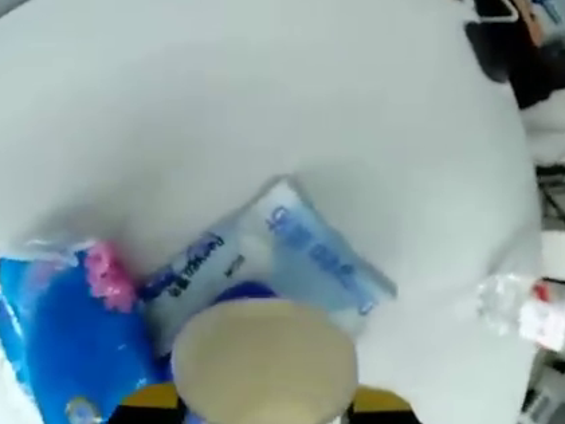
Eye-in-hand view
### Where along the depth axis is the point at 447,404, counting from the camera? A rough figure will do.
Maybe 23 cm.

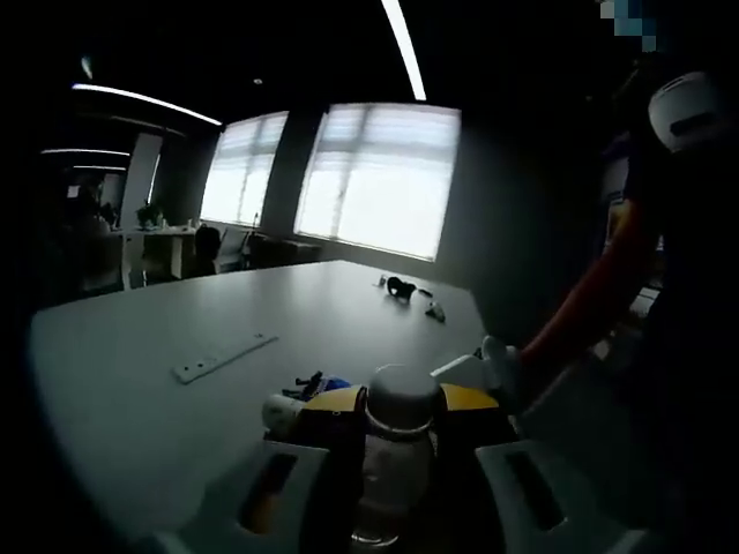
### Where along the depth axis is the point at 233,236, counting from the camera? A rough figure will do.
Maybe 208 cm.

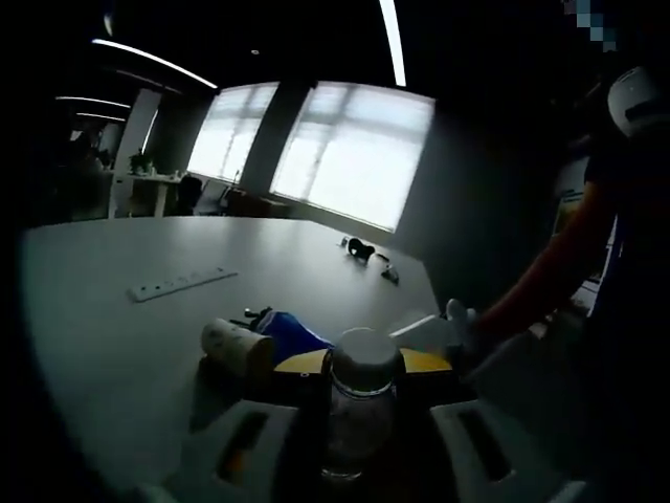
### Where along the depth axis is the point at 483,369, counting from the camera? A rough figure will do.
Maybe 33 cm.

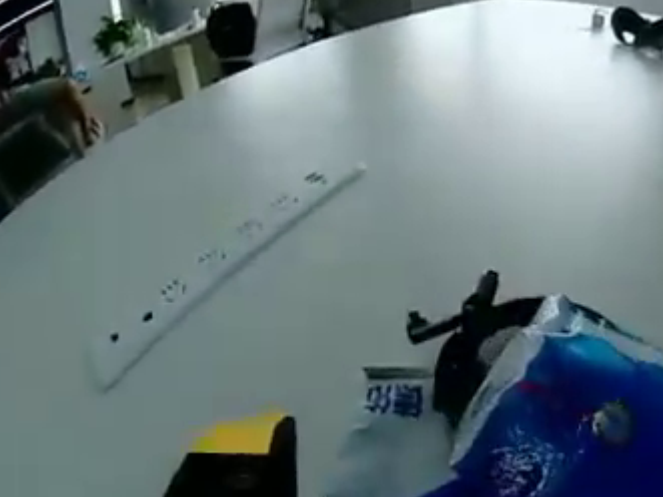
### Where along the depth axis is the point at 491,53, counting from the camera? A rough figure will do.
Maybe 69 cm.

